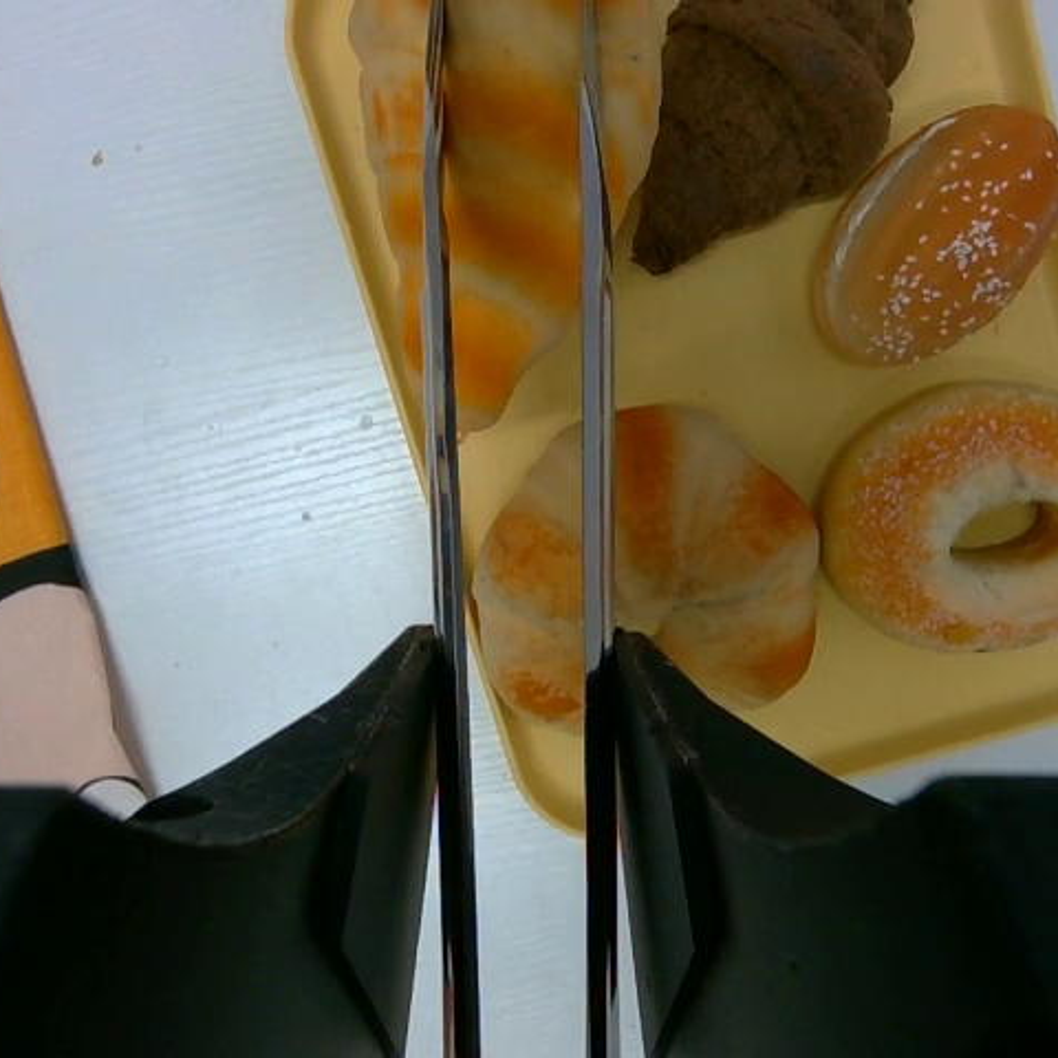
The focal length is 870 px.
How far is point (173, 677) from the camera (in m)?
0.302
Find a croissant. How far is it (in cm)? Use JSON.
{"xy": [514, 49], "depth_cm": 14.8}
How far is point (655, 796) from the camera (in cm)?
9.7
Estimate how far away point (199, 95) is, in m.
0.278
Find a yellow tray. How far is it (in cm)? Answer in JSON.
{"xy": [719, 336], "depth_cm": 27.9}
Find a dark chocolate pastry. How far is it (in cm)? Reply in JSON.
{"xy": [774, 115], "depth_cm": 24.9}
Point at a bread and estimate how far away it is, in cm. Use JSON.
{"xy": [944, 232], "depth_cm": 23.2}
